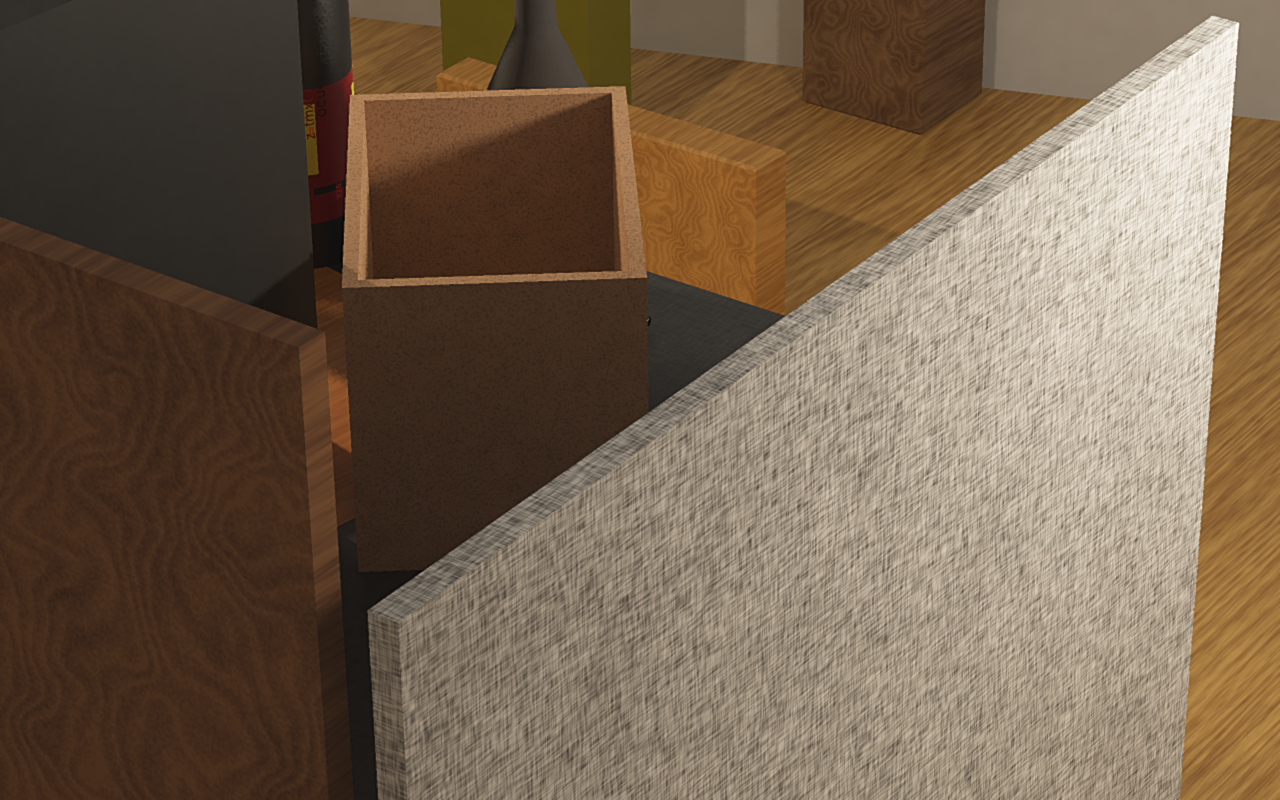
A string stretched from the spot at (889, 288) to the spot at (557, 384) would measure 1 ft.
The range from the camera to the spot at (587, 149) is 9 ft.
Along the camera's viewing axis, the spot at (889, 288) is 7 ft out.
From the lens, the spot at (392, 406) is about 8 ft away.
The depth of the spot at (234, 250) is 8 ft.
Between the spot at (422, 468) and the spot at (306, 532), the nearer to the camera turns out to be the spot at (306, 532).
